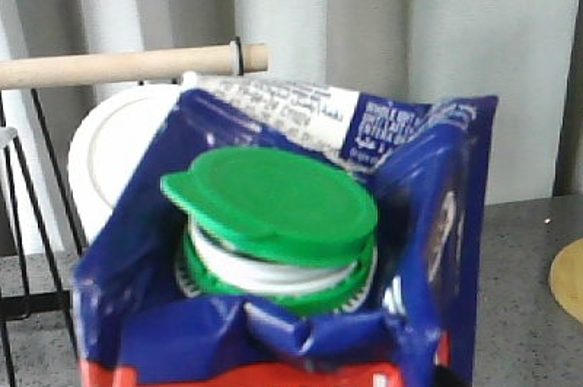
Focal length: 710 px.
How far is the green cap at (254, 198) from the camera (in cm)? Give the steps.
True size ≈ 2.9 cm
Edge pixels: (170, 174), (372, 233)
Size in the image = √((372 - 170)² + (233 - 174)²) = 210 px
Depth = focal length · true size / size in the image = 710 · 2.9 / 210 = 9.8 cm
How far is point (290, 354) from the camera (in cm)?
8.6
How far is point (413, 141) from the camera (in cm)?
11.6
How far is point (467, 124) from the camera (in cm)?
11.4
